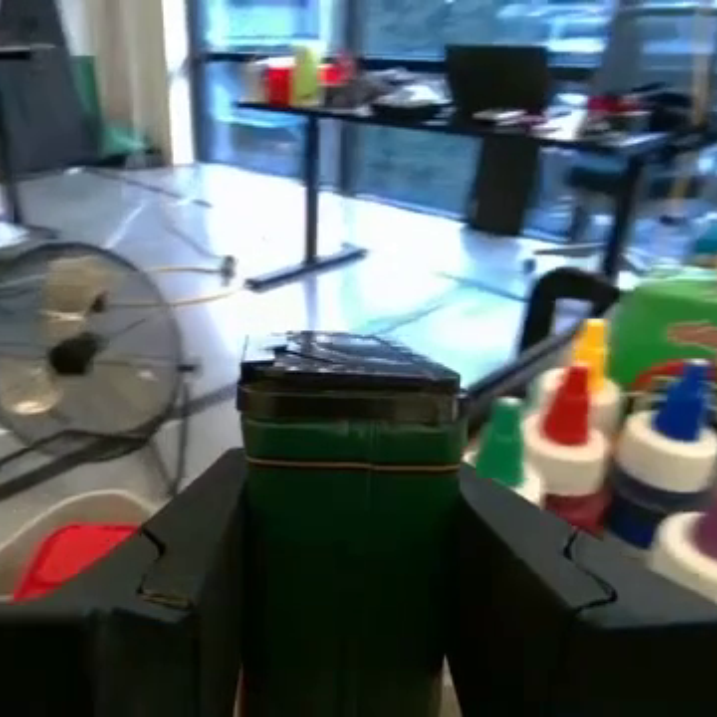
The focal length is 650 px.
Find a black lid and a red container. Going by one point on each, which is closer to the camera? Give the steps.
Black lid: pixel (319, 375), depth ≈ 8.3 cm
Red container: pixel (80, 544), depth ≈ 18.1 cm
Depths: 8.3 < 18.1
Answer: black lid
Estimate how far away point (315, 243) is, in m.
3.009
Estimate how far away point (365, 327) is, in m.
2.467
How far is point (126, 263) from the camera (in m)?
1.517
